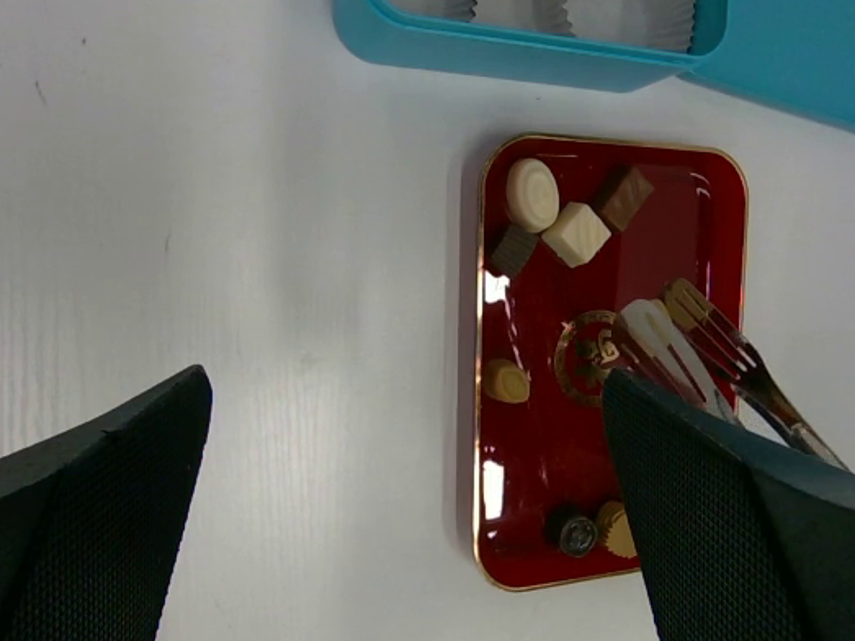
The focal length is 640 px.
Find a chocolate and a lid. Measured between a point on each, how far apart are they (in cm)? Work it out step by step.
Chocolate: pixel (623, 193), depth ≈ 34.2 cm
Lid: pixel (828, 2), depth ≈ 39.7 cm
Difference across the image ≈ 19.6 cm
Depth difference = 39.7 - 34.2 = 5.5 cm
Straight-line distance = √(difference across the image² + depth difference²) = √(19.6² + 5.5²) = 20.4 cm
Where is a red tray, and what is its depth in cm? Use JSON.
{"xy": [543, 458], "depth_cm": 35.6}
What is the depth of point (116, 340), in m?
0.287
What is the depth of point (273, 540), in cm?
31.5
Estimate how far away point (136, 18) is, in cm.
28.1
